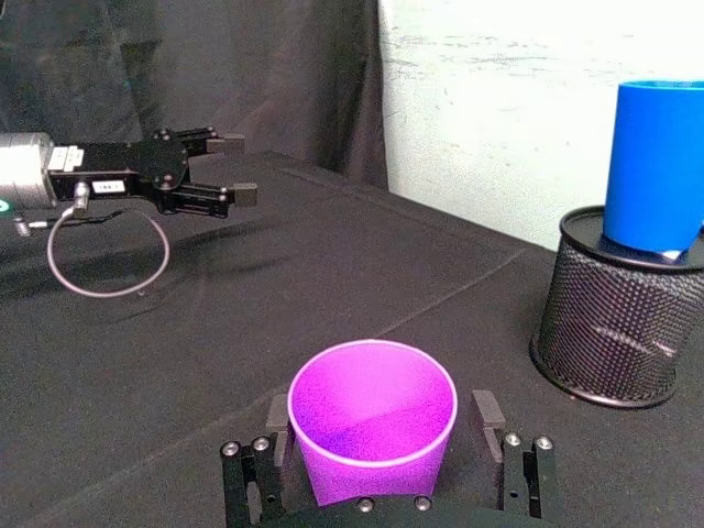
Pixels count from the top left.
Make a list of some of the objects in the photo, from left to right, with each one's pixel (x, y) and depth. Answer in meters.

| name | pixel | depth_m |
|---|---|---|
| purple cup | [367, 417] | 0.205 |
| black mesh pen holder | [615, 326] | 0.238 |
| blue cup | [655, 199] | 0.217 |

